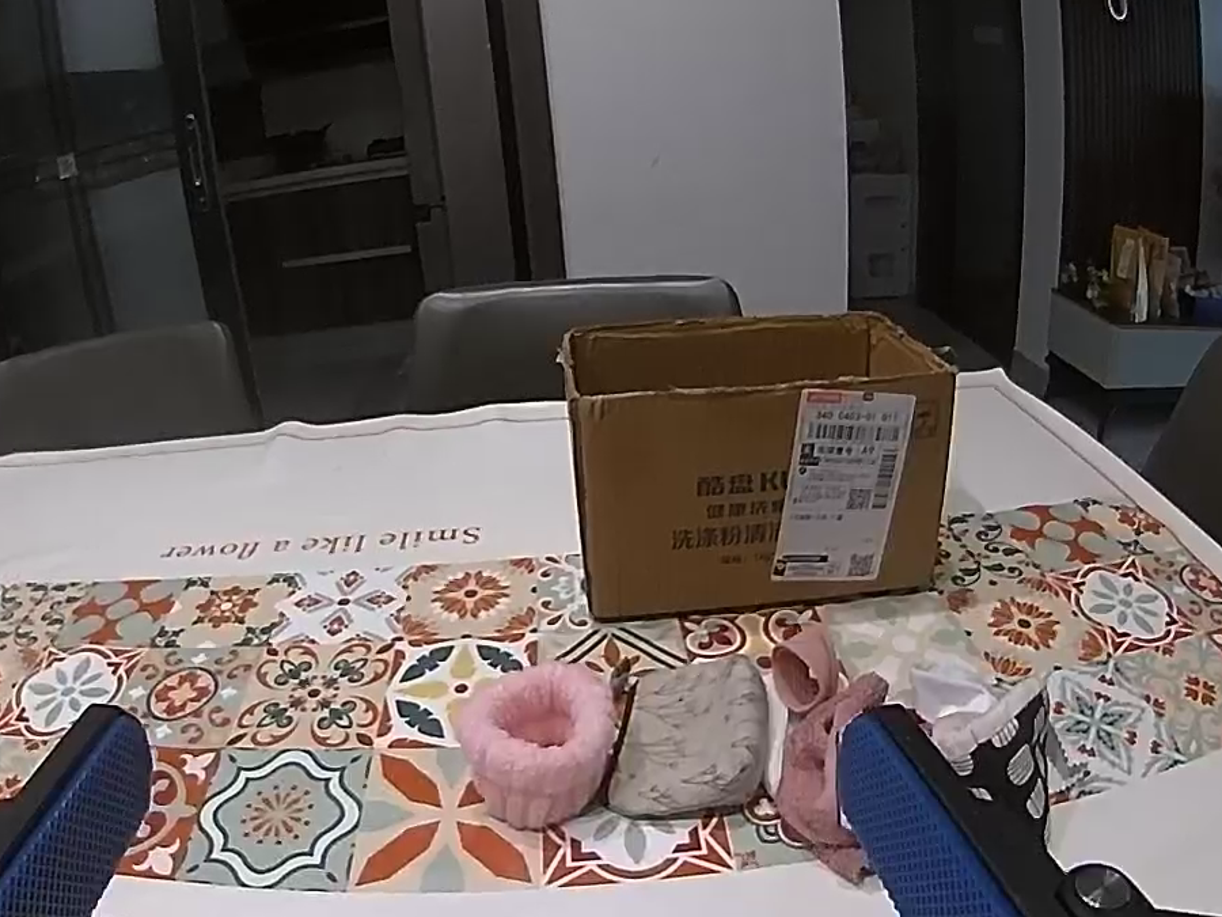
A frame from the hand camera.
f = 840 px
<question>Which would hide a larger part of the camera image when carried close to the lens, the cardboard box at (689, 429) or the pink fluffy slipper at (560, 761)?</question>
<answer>the cardboard box</answer>
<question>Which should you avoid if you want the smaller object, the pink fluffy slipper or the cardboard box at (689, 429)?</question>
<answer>the cardboard box</answer>
